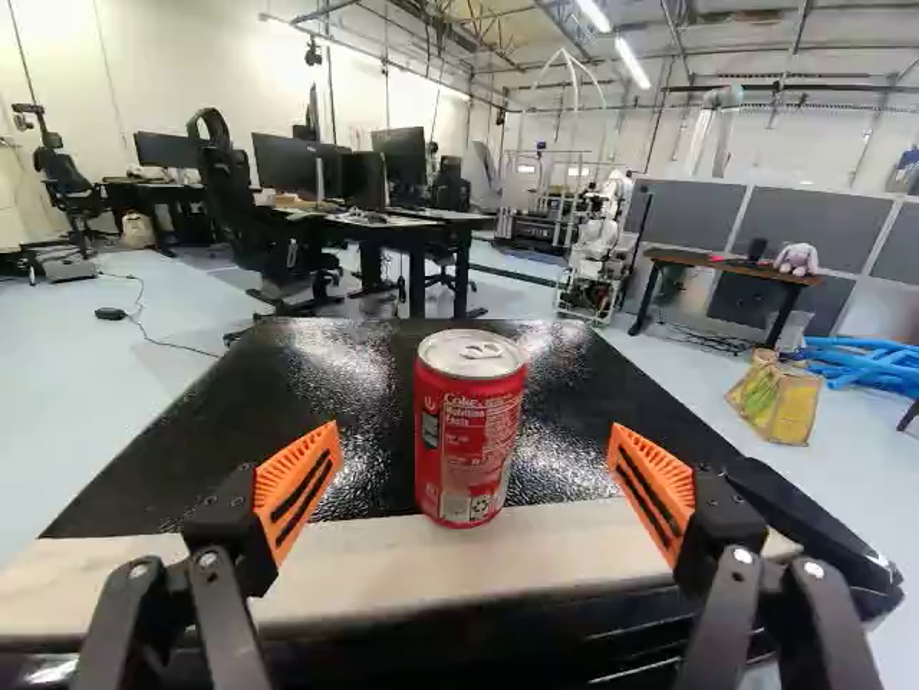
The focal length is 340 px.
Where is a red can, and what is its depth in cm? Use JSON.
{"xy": [470, 433], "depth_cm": 16.7}
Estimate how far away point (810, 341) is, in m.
2.576
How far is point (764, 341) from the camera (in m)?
2.797
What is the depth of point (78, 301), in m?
2.544
